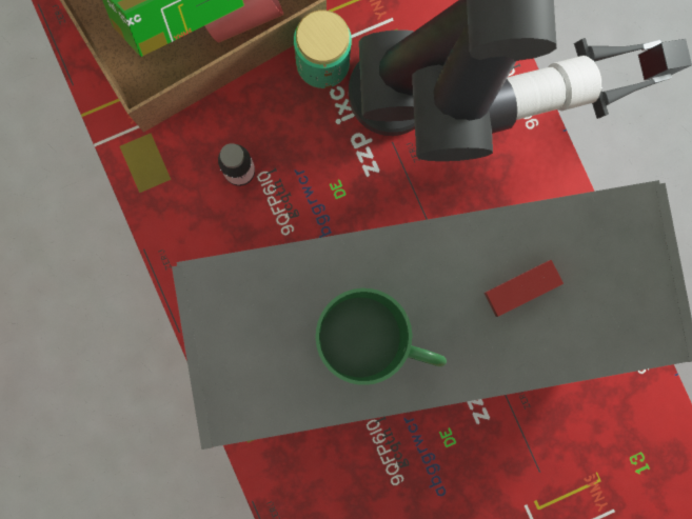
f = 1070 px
How far does the block at 665,59 lie from the point of view of this shot? Use metres. Round it.
Answer:
1.4
How far does the camera sit from the bottle at 236,164? Use metres. Round it.
Answer:
1.4
whats closer to the camera point 310,348 or point 318,70
Answer:
point 310,348
Find the depth of point 552,157. Use metres. Round it.
Answer:
1.5
point 407,16 further than 4 m from cam
Write 1 for yes and 0 for no.
Answer:
0
At what distance from the camera does point 335,437 appear? Use metres. Round it.
Answer:
1.5
Depth to point 304,462, please. Use metres. Round it.
Answer:
1.5
